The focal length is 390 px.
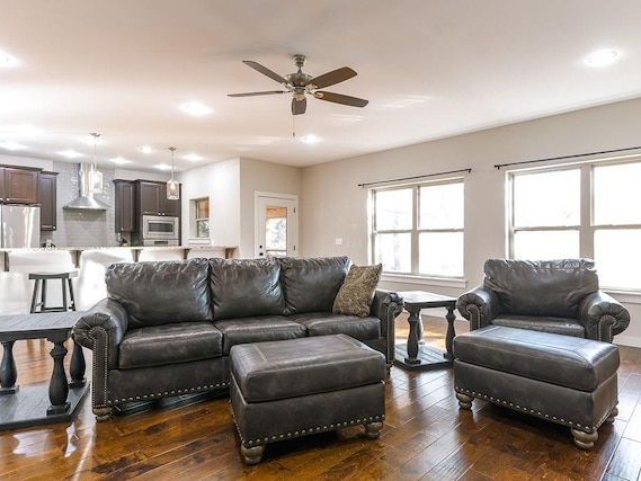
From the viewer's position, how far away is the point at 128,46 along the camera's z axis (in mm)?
2957

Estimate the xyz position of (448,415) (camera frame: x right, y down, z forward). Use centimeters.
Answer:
(83, 113, 247)

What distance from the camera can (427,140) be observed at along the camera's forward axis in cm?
571

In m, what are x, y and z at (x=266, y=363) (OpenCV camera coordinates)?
(-0.28, 0.65, 2.04)

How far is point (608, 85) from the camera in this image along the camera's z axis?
3.63m

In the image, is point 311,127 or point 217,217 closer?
point 311,127

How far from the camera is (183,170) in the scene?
8299 millimetres

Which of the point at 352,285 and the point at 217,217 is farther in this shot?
the point at 217,217

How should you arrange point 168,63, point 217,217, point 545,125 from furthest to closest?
point 217,217 > point 545,125 > point 168,63

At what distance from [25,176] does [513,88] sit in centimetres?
758

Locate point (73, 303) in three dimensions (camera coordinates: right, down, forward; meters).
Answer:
(-3.08, 0.79, 4.92)

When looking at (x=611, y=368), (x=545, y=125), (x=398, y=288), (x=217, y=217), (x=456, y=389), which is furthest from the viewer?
(x=217, y=217)

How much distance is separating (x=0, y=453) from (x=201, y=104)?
11.1 feet

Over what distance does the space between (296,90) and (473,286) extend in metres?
3.60

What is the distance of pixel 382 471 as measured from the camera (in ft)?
6.14

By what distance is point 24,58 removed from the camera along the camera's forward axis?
316 centimetres

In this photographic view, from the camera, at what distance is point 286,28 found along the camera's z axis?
2.71m

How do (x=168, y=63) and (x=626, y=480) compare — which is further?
(x=168, y=63)

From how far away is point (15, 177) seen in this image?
6637 millimetres

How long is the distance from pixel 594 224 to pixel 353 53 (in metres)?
3.40

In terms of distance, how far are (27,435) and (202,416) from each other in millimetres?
955

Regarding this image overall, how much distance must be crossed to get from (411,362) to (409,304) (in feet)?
1.65

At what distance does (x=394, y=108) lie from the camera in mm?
4362
